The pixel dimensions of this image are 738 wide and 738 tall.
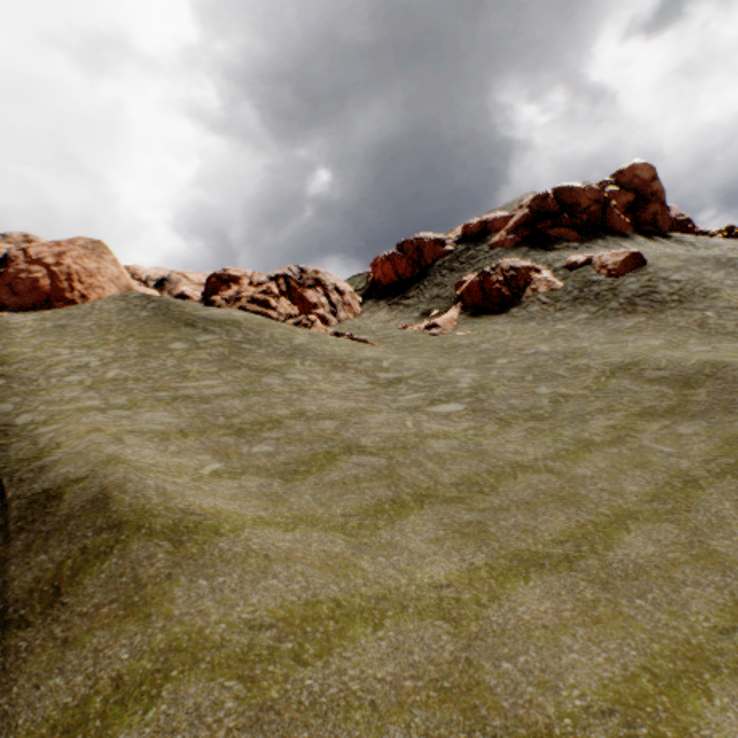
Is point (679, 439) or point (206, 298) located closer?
point (679, 439)

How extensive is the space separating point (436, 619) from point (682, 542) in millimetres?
5715

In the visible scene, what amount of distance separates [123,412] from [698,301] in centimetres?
2839

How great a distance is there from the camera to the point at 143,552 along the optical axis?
8.64 m

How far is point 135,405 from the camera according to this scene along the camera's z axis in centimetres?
1775

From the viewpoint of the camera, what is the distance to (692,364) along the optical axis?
1913 centimetres

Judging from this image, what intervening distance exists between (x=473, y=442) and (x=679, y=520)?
622 centimetres

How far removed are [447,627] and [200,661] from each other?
11.6ft

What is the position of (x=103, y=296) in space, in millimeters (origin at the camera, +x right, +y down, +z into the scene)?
(-17601, -4665, 36650)

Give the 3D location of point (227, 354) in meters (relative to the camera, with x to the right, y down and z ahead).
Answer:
(-6.38, -0.56, 24.39)

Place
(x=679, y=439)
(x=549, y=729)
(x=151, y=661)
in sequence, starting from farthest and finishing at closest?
(x=679, y=439) > (x=151, y=661) > (x=549, y=729)

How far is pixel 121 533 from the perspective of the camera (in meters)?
9.16

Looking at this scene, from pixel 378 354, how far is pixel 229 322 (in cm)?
845

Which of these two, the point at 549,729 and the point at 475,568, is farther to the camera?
the point at 475,568

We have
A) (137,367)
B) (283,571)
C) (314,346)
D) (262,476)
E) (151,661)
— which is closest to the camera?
(151,661)

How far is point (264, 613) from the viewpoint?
7.44 meters

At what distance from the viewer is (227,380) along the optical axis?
2106cm

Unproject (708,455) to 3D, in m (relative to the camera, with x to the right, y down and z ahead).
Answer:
(9.24, 2.36, 13.13)

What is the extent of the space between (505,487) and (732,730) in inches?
277

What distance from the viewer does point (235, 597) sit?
306 inches

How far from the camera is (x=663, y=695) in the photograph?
6.22 metres

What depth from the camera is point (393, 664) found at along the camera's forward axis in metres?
6.79

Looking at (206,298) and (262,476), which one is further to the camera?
(206,298)
